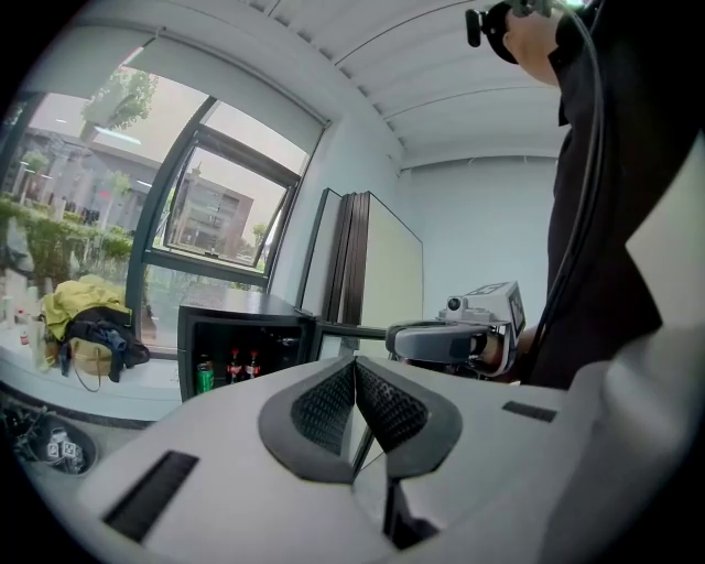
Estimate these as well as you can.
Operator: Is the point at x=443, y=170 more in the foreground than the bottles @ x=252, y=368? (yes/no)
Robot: no
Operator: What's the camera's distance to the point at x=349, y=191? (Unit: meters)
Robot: It's 1.26 metres away.
